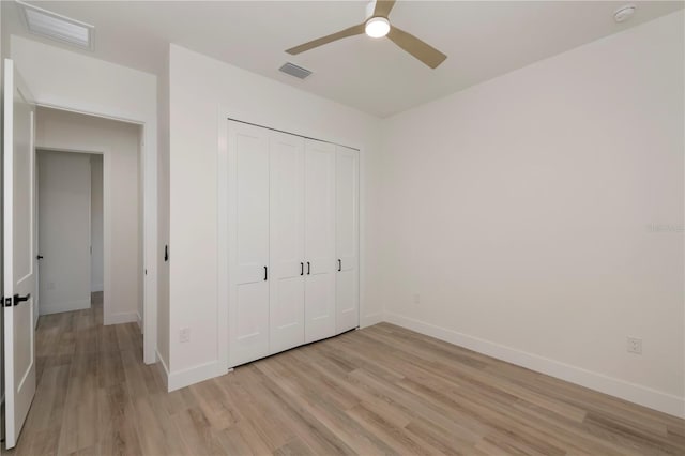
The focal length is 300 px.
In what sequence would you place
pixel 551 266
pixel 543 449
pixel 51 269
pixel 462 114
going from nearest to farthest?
pixel 543 449 → pixel 551 266 → pixel 462 114 → pixel 51 269

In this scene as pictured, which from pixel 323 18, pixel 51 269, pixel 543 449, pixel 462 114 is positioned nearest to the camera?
pixel 543 449

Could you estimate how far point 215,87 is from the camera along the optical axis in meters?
2.75

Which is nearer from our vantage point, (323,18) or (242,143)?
(323,18)

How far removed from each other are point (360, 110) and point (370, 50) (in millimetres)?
1393

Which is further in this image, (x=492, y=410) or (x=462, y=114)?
(x=462, y=114)

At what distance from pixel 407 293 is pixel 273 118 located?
8.88ft

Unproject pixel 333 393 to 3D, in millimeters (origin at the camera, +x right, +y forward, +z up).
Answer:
(-74, 2447, -1353)

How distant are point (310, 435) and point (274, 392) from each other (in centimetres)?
60

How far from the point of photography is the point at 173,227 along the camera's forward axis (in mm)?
2516

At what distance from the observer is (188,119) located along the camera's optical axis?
2.60 m

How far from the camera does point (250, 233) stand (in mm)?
2984

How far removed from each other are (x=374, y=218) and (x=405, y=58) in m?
2.09

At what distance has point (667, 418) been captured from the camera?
2.13 metres

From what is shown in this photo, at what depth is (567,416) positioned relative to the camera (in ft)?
7.06

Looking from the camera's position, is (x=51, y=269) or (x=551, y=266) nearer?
(x=551, y=266)

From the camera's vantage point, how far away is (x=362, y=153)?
13.2ft

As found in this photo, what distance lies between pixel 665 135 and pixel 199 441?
387 centimetres

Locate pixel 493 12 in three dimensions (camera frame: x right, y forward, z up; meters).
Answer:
(1.07, 2.12, 1.53)

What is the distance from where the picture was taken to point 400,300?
4062mm

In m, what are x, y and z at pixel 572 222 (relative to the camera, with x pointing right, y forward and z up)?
(2.01, 2.62, 0.05)

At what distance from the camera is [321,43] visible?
189cm

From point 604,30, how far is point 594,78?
343 millimetres
